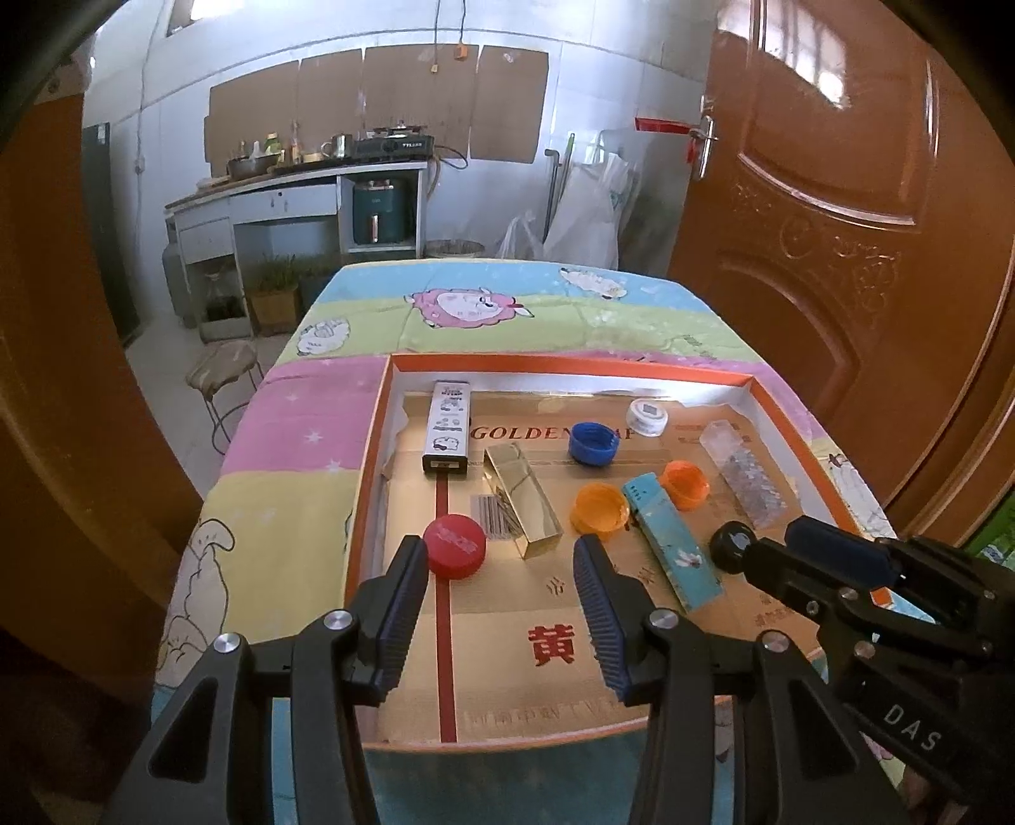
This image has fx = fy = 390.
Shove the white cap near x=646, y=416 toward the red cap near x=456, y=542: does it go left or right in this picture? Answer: left
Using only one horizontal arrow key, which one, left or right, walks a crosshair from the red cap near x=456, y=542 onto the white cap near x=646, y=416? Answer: right
